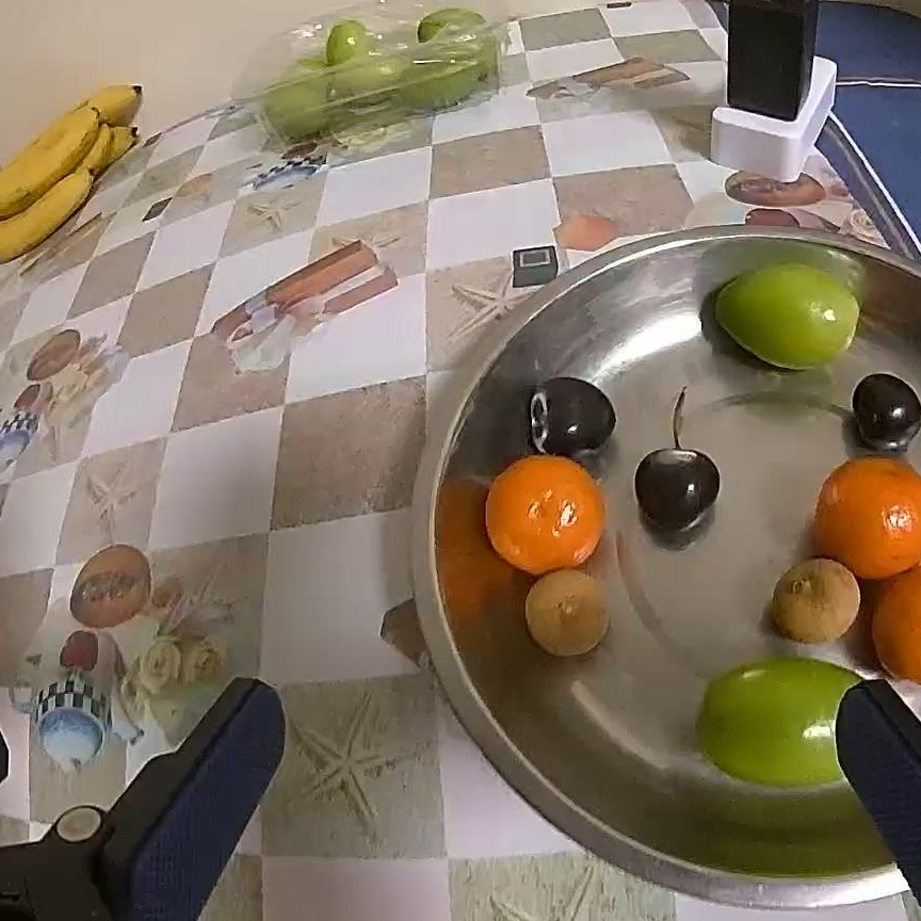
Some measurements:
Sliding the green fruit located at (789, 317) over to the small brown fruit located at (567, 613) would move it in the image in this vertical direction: down.
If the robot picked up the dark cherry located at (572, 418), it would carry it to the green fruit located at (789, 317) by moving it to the right in the frame.
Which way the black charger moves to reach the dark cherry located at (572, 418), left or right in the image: left.
